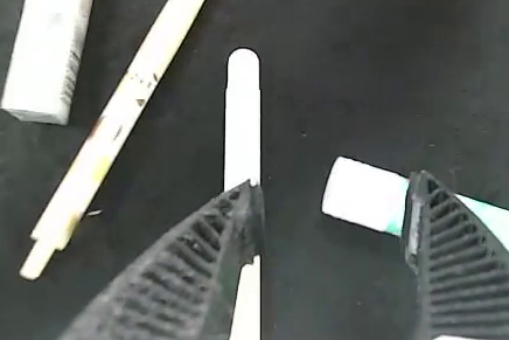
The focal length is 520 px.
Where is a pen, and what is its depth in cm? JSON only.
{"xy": [243, 118], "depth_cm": 19.2}
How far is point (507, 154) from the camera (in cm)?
20.7
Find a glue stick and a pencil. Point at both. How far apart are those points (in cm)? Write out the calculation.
Glue stick: pixel (365, 194), depth ≈ 18.1 cm
Pencil: pixel (138, 102), depth ≈ 18.6 cm
Gap in the image plane ≈ 8.6 cm
Depth gap = 18.6 - 18.1 = 0.5 cm
Total distance = √(gap in the image plane² + depth gap²) = √(8.6² + 0.5²) = 8.6 cm
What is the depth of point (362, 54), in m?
0.21
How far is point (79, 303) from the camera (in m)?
0.17
